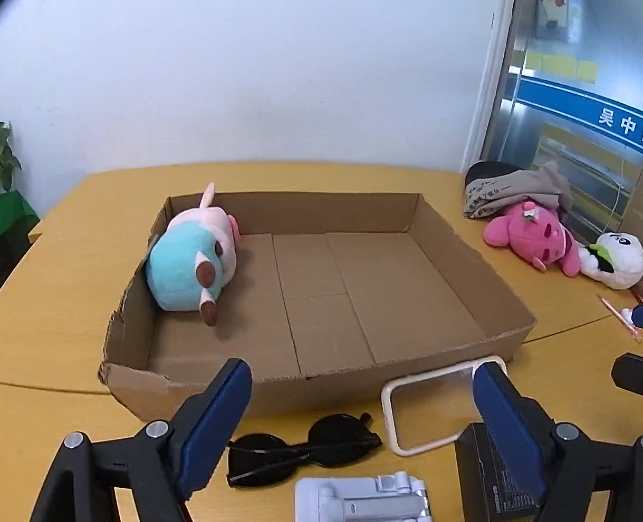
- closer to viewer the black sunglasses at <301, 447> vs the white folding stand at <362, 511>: white folding stand
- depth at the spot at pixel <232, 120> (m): 0.859
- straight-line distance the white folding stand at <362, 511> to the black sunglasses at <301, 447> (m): 0.077
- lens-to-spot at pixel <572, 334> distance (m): 0.397
